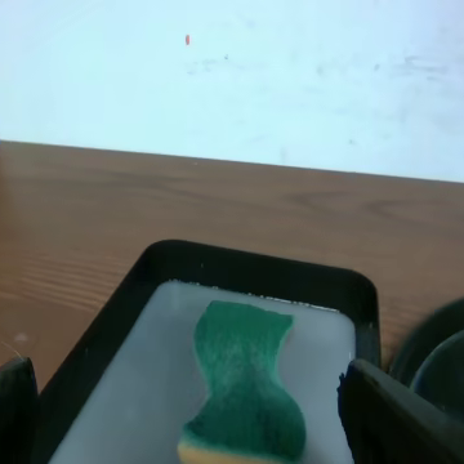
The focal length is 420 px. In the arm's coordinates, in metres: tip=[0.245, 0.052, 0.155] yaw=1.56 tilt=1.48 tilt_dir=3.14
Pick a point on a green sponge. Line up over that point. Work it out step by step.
Green sponge: at (245, 429)
Spot straight below the gripper: below the picture
Error right in the picture ≈ 0.030 m
Error up in the picture ≈ 0.076 m
Picture right, in the arm's axes = (cos(yaw), sin(yaw)) = (cos(1.56), sin(1.56)) = (0.011, 1.000)
Picture up, in the arm's axes = (-sin(yaw), cos(yaw)) = (-1.000, 0.011)
Move = error right * picture right + error up * picture up = 0.030 * (0.011, 1.000) + 0.076 * (-1.000, 0.011) = (-0.076, 0.031) m
New position = tip + move = (0.245, 0.052) + (-0.076, 0.031) = (0.169, 0.083) m
Distance to move = sqrt((-0.076)^2 + 0.031^2) = 0.082 m
Lined up to begin with (within 0.02 m)? 0.082 >= 0.02, so no
